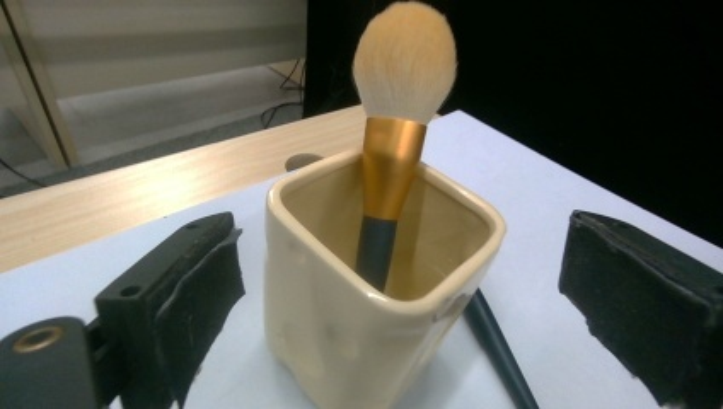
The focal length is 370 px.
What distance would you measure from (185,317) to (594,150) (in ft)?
2.809

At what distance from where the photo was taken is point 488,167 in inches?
16.00

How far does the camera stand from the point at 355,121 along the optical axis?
19.02 inches

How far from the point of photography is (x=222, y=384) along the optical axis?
188 millimetres

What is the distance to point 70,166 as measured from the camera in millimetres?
1242

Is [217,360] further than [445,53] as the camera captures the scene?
Yes

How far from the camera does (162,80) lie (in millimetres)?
1311

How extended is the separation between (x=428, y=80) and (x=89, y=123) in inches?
61.39

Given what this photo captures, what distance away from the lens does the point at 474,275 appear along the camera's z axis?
0.455 ft

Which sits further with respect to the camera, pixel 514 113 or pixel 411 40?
pixel 514 113

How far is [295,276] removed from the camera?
0.139m

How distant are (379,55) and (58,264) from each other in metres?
0.223

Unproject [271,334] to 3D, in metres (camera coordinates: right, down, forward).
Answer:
(-0.045, 0.066, 0.187)

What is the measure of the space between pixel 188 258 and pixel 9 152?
4.823 ft

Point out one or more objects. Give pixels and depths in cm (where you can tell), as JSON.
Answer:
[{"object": "cup", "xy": [375, 288]}, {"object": "big brush", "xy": [393, 154], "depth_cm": 16.0}]

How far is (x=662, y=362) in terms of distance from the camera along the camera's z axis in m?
0.068

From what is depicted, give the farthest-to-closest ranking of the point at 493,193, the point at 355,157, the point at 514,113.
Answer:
the point at 514,113
the point at 493,193
the point at 355,157

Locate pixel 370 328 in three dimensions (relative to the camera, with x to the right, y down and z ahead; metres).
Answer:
(0.003, 0.041, 0.124)
